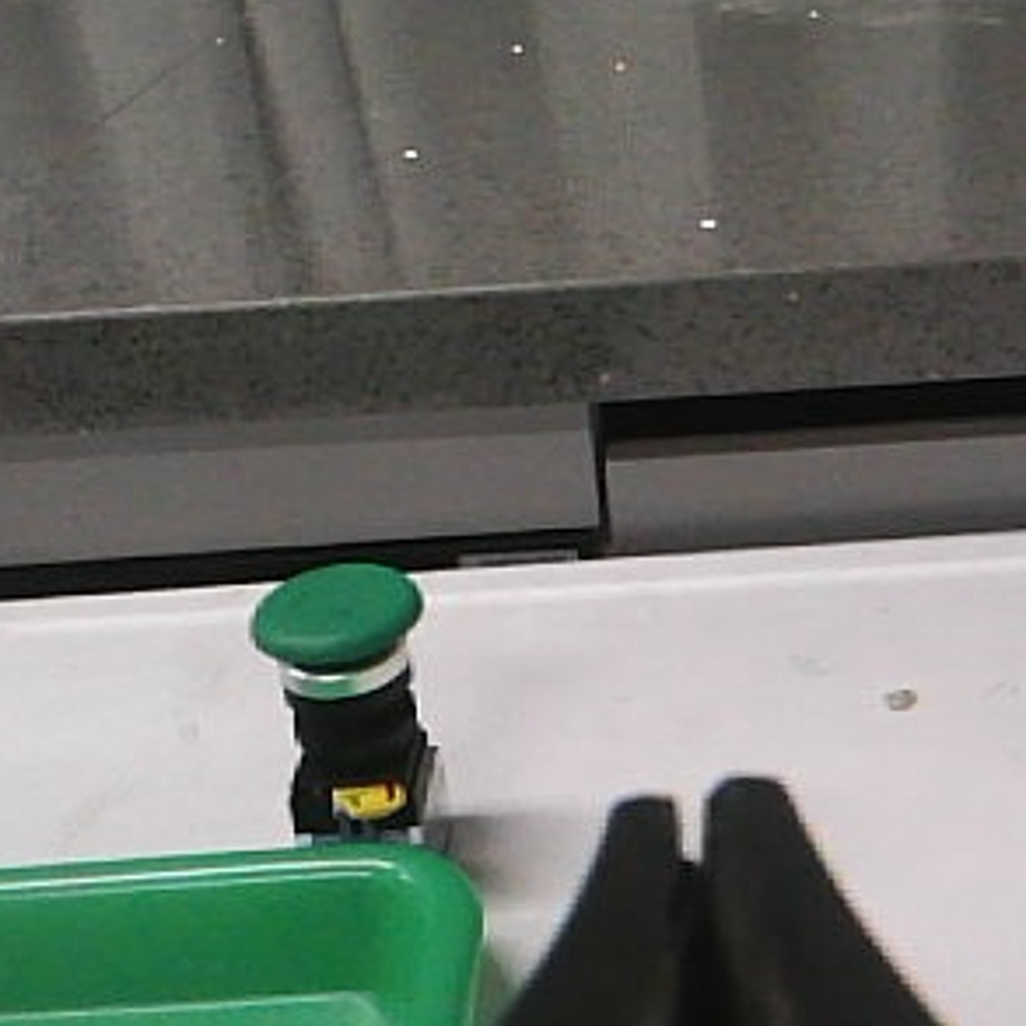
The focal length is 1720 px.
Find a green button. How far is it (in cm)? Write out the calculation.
Location: (330, 618)
Endpoints: (253, 618), (418, 618)
Apparent span = 418 - 253 = 165 px
Actual span ≈ 3.7 cm
Distance from the camera = focal length × actual span / apparent span = 1720 × 3.7 / 165 = 38.6 cm
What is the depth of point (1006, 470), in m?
0.561
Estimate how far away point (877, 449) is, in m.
0.557
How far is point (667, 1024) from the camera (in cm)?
8.3
